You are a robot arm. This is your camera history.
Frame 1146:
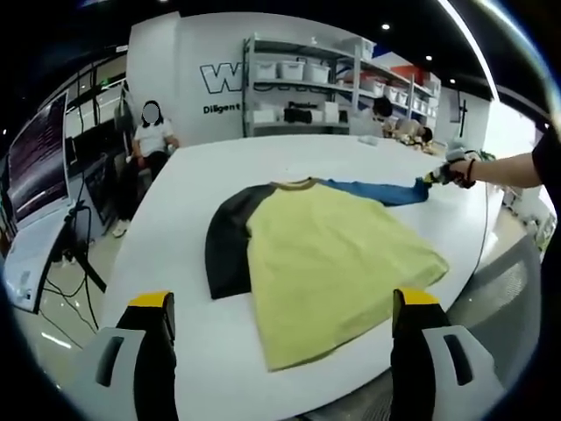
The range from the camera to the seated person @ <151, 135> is 1.5 m.
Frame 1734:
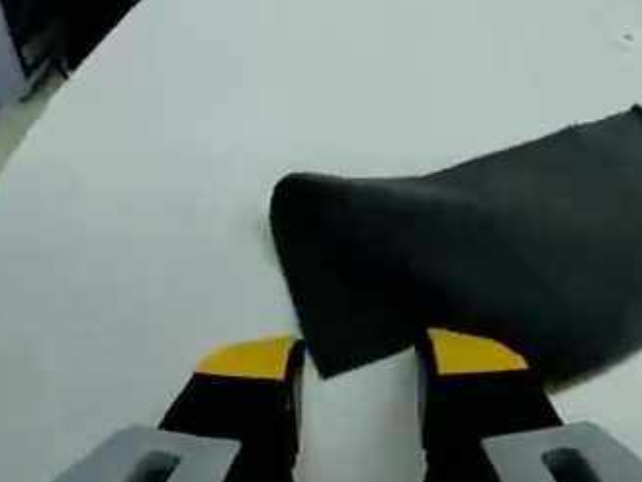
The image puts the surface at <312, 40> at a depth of 0.3 m.
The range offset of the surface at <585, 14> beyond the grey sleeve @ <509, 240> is 0.2 m.
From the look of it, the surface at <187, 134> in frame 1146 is 2.2 m from the camera.
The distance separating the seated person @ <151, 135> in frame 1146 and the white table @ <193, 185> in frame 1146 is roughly 1.7 m.
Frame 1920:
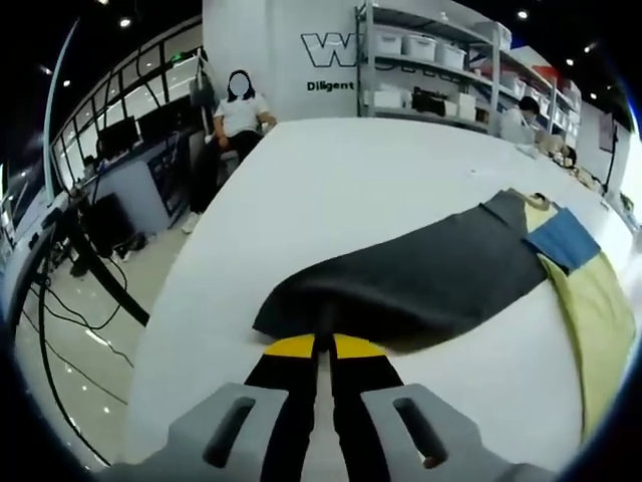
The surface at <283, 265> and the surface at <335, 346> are 0.1 m apart.
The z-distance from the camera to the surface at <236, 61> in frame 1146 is 1.9 m.
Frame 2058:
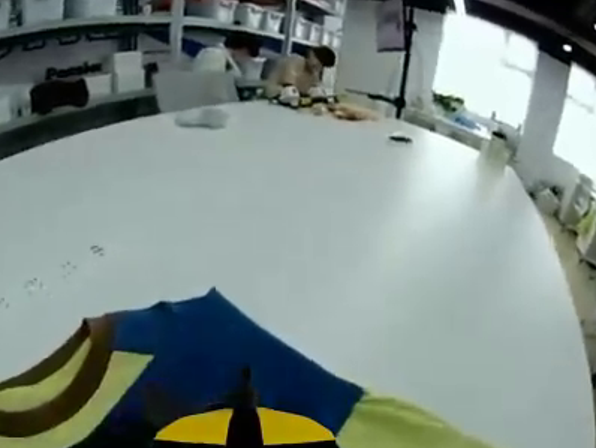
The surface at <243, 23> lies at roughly 2.5 m from the camera.
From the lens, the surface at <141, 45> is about 2.2 m away.
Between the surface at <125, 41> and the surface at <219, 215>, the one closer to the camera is the surface at <219, 215>.
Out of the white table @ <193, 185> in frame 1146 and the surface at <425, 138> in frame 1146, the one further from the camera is the surface at <425, 138> in frame 1146.
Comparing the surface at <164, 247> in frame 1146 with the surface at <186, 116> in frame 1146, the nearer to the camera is the surface at <164, 247> in frame 1146.
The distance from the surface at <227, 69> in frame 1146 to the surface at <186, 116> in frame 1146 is 0.9 m.
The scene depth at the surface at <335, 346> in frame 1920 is 0.1 m.
